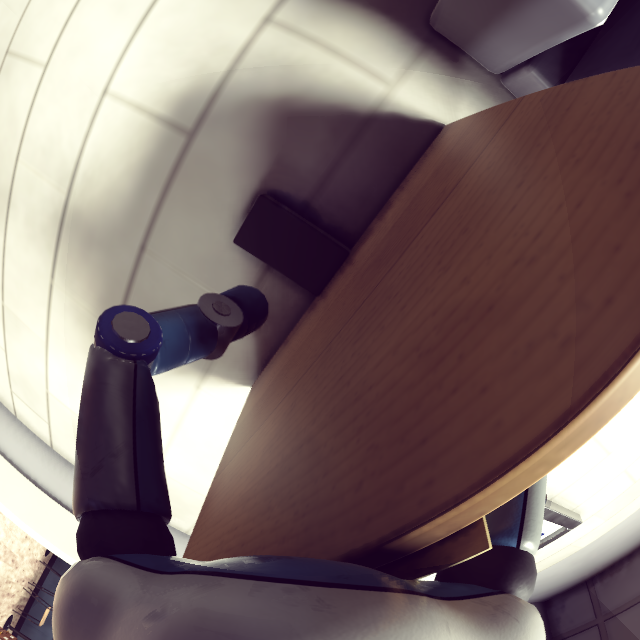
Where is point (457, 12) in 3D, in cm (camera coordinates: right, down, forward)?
(7.4, -16.4, 10.7)

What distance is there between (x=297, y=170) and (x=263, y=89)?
63 millimetres

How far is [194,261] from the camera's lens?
0.24 meters

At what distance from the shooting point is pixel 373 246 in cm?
16.0

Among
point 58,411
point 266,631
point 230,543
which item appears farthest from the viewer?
point 58,411

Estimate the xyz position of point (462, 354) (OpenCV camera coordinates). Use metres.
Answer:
(0.023, 0.006, 0.049)

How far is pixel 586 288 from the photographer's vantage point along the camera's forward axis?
3.1 centimetres

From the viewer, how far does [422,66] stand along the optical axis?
15.9 centimetres

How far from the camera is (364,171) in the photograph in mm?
197

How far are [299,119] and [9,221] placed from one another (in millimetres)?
337

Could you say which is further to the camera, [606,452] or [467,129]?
[606,452]

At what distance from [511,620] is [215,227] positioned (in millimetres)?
248

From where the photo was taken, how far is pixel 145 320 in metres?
0.07

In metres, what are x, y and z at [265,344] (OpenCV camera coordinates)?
(-0.045, 0.020, 0.265)

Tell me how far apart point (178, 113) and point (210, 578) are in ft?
0.83

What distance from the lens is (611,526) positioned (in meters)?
0.41

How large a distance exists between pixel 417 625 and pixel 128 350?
0.07 m

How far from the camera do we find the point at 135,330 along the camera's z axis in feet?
0.23

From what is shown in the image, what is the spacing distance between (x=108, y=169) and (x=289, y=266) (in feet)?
0.57

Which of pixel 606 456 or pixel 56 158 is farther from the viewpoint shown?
pixel 606 456

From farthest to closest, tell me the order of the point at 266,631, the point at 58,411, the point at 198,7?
1. the point at 58,411
2. the point at 198,7
3. the point at 266,631

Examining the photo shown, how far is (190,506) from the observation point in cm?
41.8
